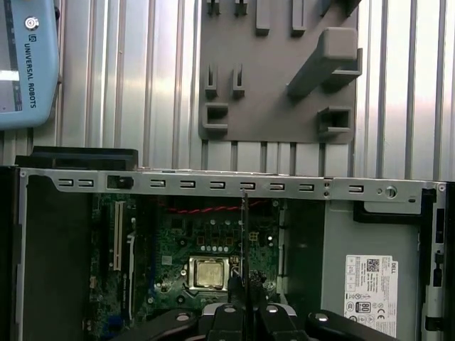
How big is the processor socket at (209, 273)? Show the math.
Physical size ~ 5.2 cm
Endpoints: (188, 273), (229, 273)
Size in the image = 229 - 188 = 41 px
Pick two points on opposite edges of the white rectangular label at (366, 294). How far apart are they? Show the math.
Physical size ~ 4.2 cm
Endpoints: (345, 294), (397, 296)
Size in the image = sqrt((397 - 345)**2 + (296 - 294)**2) = 52 px
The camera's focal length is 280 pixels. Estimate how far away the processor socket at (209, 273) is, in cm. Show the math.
Distance from the camera = focal length * physical size / size in the image = 280 * 5.2 / 41 = 35.5 cm
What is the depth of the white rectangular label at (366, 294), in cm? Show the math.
Distance from the camera = focal length * physical size / size in the image = 280 * 4.2 / 52 = 22.6 cm
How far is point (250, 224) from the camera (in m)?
0.363
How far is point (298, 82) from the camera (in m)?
0.322
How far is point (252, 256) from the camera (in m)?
0.364
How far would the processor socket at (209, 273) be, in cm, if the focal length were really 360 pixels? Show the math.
Distance from the camera = focal length * physical size / size in the image = 360 * 5.2 / 41 = 45.7 cm
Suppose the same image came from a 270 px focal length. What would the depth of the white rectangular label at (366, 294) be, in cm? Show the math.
Distance from the camera = focal length * physical size / size in the image = 270 * 4.2 / 52 = 21.8 cm
